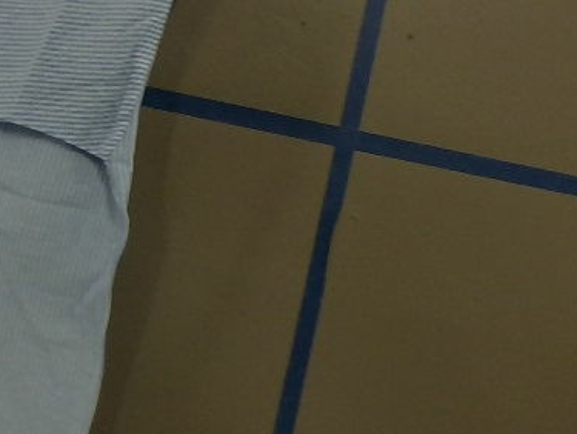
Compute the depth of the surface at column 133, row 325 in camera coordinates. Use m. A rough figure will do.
0.34 m.
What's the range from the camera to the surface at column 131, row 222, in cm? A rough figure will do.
34 cm.
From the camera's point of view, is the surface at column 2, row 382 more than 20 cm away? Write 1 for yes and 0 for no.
1
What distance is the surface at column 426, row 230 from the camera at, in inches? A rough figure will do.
14 in.
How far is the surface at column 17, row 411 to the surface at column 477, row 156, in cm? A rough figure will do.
25 cm.
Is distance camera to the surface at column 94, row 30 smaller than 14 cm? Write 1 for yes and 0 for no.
0
